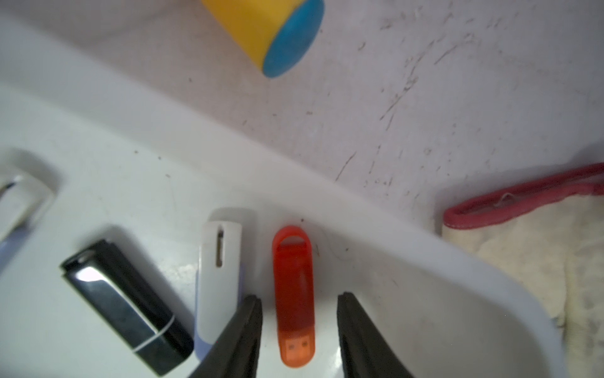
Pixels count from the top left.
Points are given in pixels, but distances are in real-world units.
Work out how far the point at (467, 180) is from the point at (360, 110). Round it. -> 7 cm
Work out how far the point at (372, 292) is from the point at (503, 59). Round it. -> 13 cm
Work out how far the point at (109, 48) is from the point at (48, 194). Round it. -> 5 cm
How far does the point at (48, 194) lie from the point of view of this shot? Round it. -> 7 cm
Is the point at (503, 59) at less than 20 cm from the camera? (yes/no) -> yes
